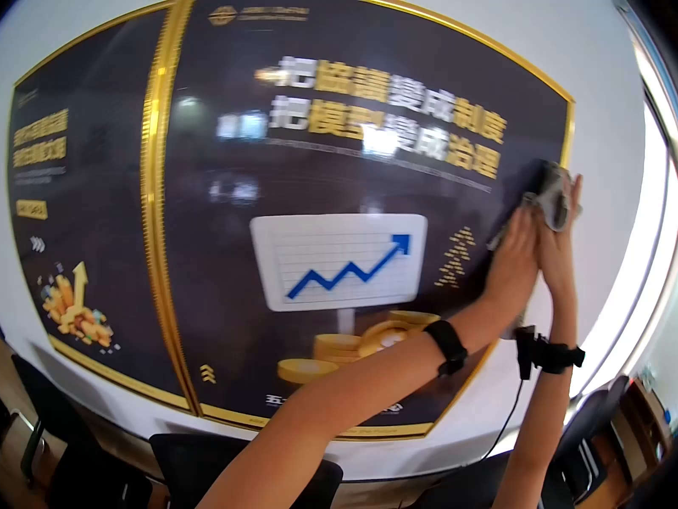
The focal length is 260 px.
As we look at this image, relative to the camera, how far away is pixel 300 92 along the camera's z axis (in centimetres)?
20.5

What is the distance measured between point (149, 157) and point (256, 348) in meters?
0.854

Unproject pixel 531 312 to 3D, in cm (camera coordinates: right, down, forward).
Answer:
(27.5, 8.0, 29.1)

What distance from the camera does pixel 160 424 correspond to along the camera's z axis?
0.442 m

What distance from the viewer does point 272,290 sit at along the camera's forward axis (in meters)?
0.285

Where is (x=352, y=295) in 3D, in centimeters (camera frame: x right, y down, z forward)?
(1.6, 4.6, 29.4)

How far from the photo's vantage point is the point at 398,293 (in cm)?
29.6

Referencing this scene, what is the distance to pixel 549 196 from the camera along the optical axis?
215 mm

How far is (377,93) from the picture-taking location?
208mm

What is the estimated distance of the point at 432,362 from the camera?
0.225 metres

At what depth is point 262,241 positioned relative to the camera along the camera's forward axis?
262mm

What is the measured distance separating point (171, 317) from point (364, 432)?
40.9 centimetres

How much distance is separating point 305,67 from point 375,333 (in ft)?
1.008

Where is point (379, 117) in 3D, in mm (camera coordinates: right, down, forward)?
(39, -127, 218)

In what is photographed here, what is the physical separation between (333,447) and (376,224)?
1.527ft

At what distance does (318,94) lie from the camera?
0.678 ft

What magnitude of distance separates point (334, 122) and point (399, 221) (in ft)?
0.386
